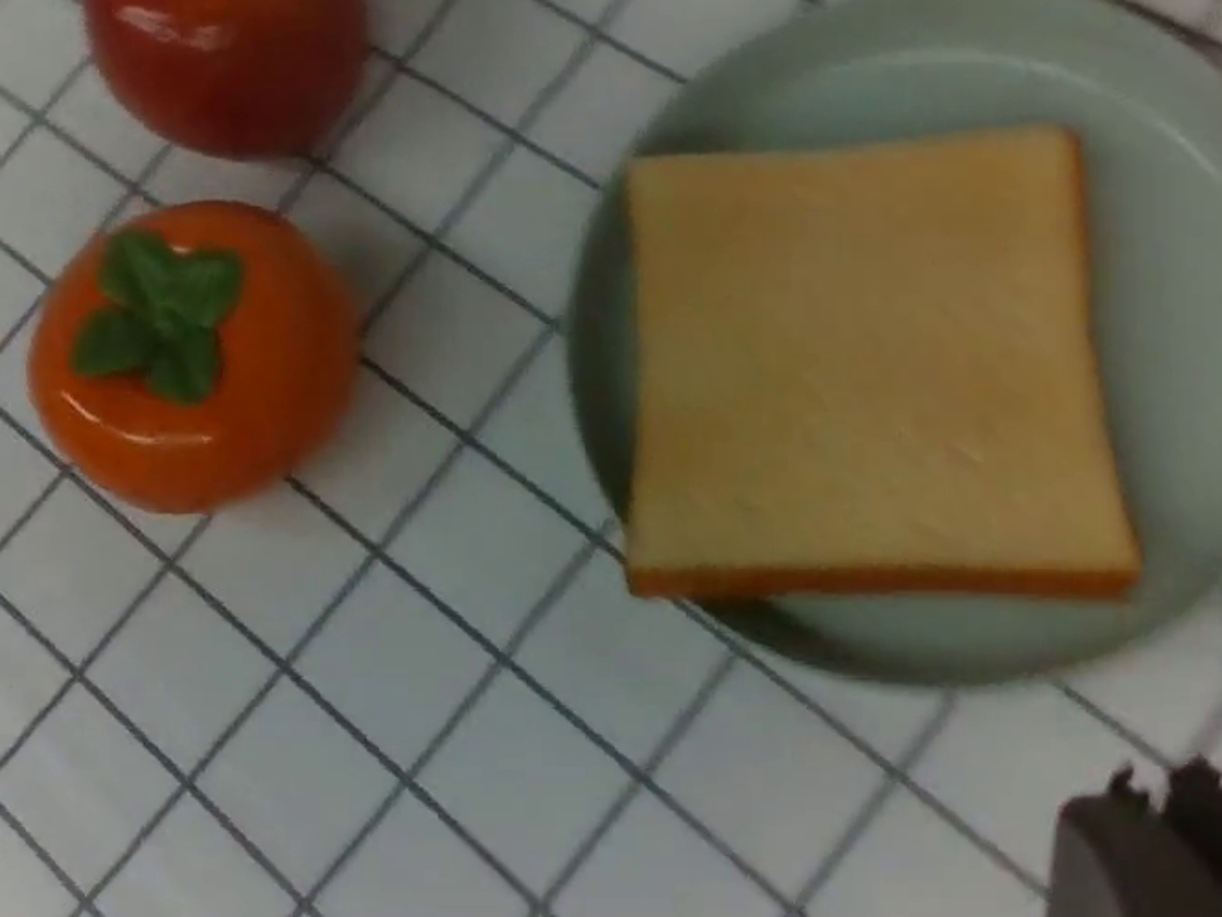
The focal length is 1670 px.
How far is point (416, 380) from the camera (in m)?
0.482
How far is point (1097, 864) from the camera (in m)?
0.098
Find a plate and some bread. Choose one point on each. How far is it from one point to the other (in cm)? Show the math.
Plate: at (930, 59), depth ≈ 46.2 cm
Bread: at (873, 455), depth ≈ 40.0 cm
Gap across the image ≈ 11.5 cm
Depth gap = 46.2 − 40.0 = 6.2 cm
Total distance = √(gap across the image² + depth gap²) = √(11.5² + 6.2²) = 13.1 cm
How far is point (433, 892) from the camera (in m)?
0.429
